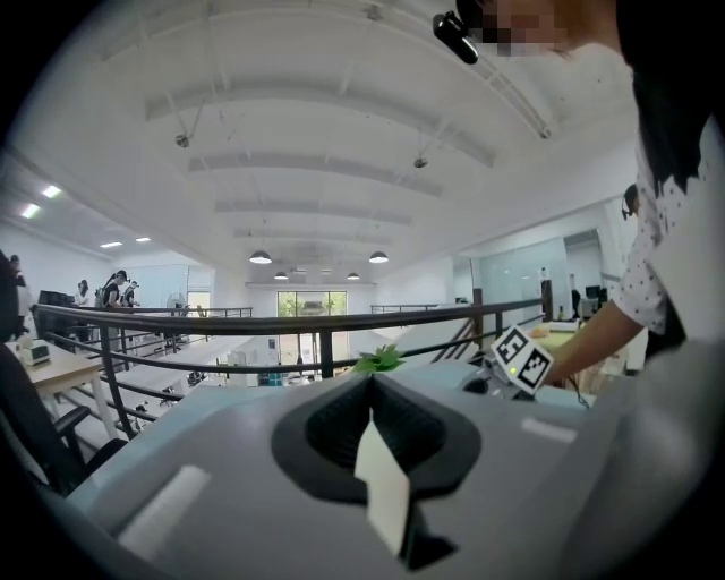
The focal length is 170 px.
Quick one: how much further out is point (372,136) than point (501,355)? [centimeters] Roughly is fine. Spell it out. two hundred ten centimetres
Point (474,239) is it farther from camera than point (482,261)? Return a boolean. false
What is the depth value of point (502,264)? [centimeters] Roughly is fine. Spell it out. four hundred four centimetres
